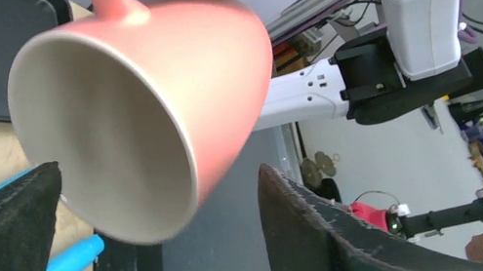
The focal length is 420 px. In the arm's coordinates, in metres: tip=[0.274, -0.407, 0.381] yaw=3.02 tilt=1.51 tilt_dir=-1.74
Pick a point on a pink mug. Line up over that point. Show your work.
Pink mug: pixel (173, 116)
Going straight down, the gripper lands at: (158, 171)
Error right in the image ≈ -0.022 m, ignoring height (the point only appears right of the landing spot because of the viewpoint)
Error up in the image ≈ -0.004 m
Image right, in the arm's axes = (cos(yaw), sin(yaw)) = (cos(3.02), sin(3.02)) = (-0.993, 0.121)
Image up, in the arm's axes = (-sin(yaw), cos(yaw)) = (-0.121, -0.993)
Move = error right × image right + error up × image up = -0.022 × (-0.993, 0.121) + (-0.004) × (-0.121, -0.993) = (0.022, 0.001) m
New position = tip + move = (0.274, -0.407) + (0.022, 0.001) = (0.296, -0.406) m
Length of the move = √(0.022² + 0.001²) = 0.022 m
Lined up before the move (within 0.02 m)? 0.022 ≥ 0.02, so no
